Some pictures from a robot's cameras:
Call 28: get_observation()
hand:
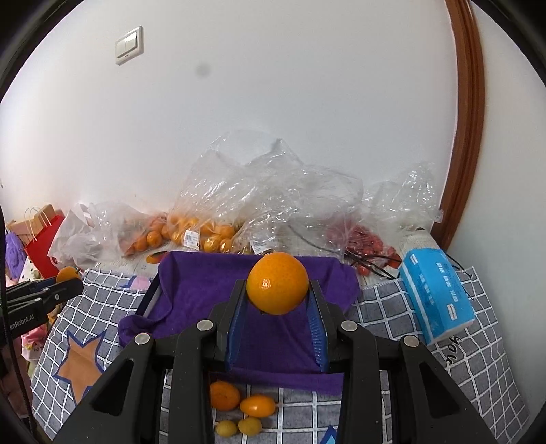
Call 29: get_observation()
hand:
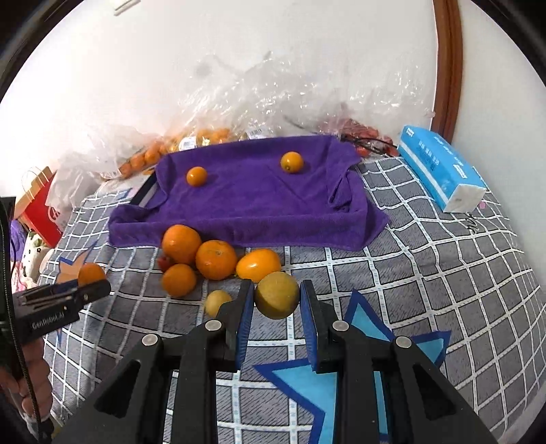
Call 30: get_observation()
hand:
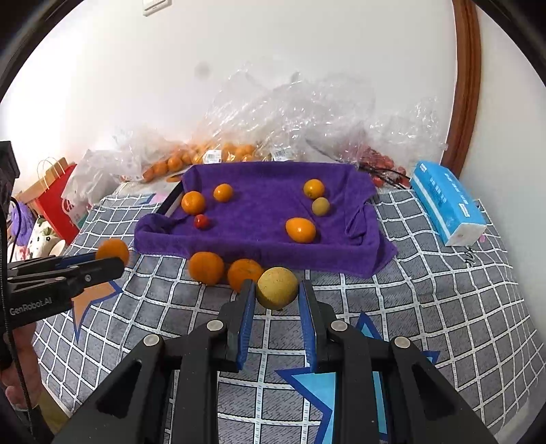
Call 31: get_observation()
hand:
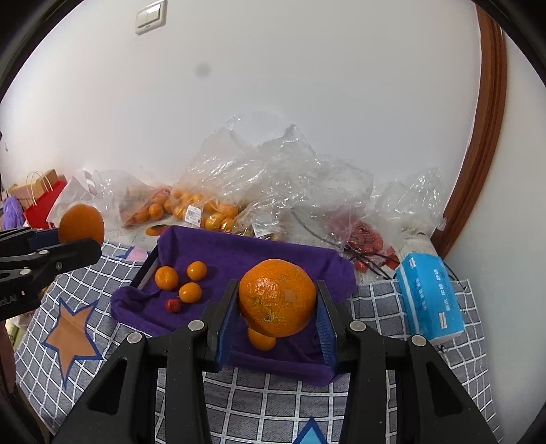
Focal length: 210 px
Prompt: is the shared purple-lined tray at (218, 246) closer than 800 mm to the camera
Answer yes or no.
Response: Yes.

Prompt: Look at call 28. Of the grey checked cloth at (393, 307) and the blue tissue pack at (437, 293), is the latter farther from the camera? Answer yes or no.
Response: No.

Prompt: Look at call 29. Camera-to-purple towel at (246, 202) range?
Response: The depth is 280 mm.

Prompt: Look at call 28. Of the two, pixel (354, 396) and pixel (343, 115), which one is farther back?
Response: The more distant is pixel (343, 115).

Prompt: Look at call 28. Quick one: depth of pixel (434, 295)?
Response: Its depth is about 233 mm.

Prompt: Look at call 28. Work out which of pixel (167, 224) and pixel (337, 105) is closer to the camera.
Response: The nearer one is pixel (337, 105).

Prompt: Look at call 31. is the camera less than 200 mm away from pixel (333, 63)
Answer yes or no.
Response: No.

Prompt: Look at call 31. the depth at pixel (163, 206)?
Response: I'd estimate 471 mm.

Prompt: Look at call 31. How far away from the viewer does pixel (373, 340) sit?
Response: That's 66 mm.

